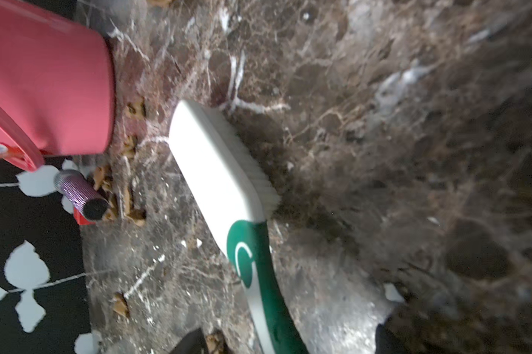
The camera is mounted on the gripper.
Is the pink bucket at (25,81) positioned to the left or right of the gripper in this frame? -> Left
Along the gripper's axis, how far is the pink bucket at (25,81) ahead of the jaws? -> 8.7in
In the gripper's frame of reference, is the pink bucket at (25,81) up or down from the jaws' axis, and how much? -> Up by 2.8in
